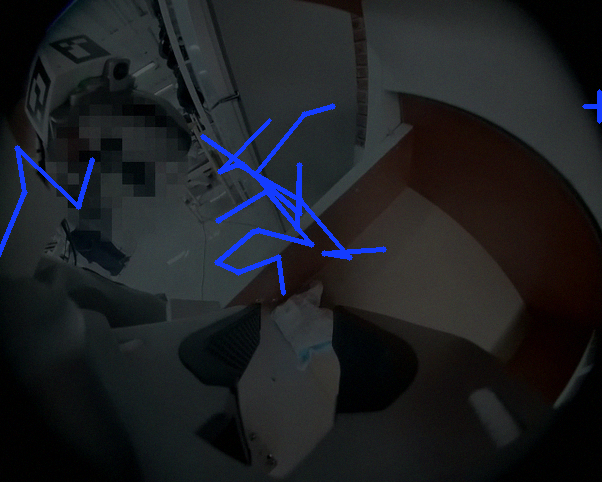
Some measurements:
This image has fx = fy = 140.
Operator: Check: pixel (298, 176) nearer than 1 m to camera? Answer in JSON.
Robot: {"estimate": true}
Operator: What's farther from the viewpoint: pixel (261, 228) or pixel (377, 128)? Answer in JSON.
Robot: {"estimate": "pixel (261, 228)"}
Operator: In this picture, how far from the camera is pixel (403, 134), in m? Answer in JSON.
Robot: {"estimate_m": 0.096}
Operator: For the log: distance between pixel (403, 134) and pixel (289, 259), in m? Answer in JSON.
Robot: {"estimate_m": 0.163}
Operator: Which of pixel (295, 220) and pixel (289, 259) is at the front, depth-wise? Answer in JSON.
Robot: {"estimate": "pixel (289, 259)"}
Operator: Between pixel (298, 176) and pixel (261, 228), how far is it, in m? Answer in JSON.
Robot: {"estimate_m": 0.452}
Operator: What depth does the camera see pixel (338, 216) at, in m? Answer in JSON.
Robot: {"estimate_m": 0.129}
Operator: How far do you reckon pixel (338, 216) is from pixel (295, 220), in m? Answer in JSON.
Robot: {"estimate_m": 0.631}
